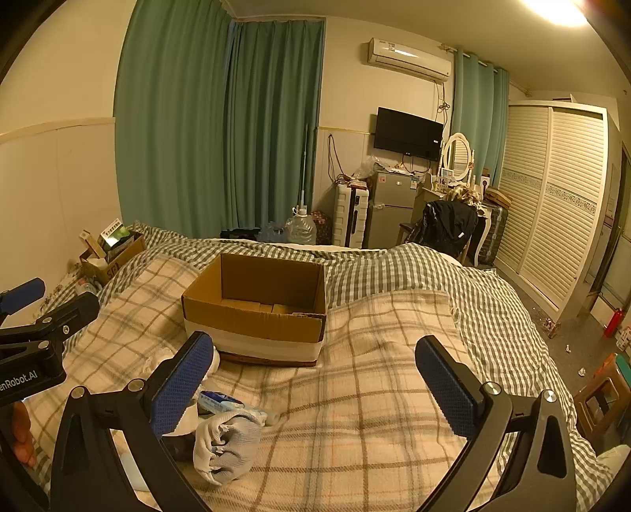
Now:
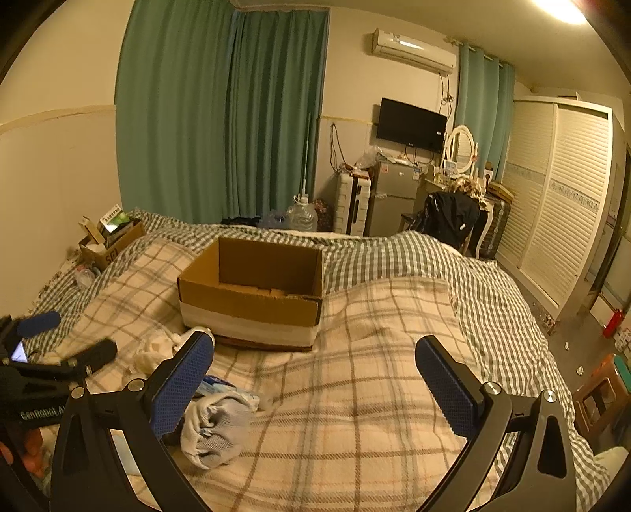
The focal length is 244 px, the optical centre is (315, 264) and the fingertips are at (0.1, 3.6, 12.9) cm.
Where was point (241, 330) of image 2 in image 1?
[245, 347]
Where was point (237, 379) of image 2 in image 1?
[243, 396]
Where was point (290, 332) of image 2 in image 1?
[294, 348]
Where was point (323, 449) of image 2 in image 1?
[331, 463]
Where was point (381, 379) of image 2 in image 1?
[385, 392]
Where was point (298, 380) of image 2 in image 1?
[304, 395]
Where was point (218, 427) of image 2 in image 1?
[230, 445]
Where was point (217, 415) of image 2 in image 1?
[228, 433]
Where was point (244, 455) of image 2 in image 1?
[255, 470]
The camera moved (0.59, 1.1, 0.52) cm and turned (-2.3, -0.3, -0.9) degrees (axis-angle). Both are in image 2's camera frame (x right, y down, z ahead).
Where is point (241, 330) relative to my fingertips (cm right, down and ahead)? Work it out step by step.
Match in image 1: (245, 347)
Lens distortion: small
With the camera's turn undone = (245, 347) rotated by (2.3, 0.3, 0.9) degrees = (246, 335)
Shift in x = 246 - 241 = 5 px, too small to triangulate
Depth ~ 34.7 cm
Right of the camera ~ -11.2 cm
Down from the camera ~ 10.1 cm
From the fingertips = (right, down, depth) - fingertips = (-11.2, 10.1, 34.7) - (0.1, 3.6, 12.9) = (-11.3, 6.5, 21.8) cm
Would closing now pinch that exact spot? no
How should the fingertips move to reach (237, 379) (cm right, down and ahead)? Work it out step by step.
Match in image 1: (243, 396)
Lens distortion: too large to triangulate
Depth ~ 30.7 cm
Right of the camera ~ -11.1 cm
Down from the camera ~ 16.5 cm
From the fingertips = (right, down, depth) - fingertips = (-11.1, 16.5, 30.7) - (0.1, 3.6, 12.9) = (-11.2, 12.9, 17.8) cm
Would closing now pinch that exact spot? no
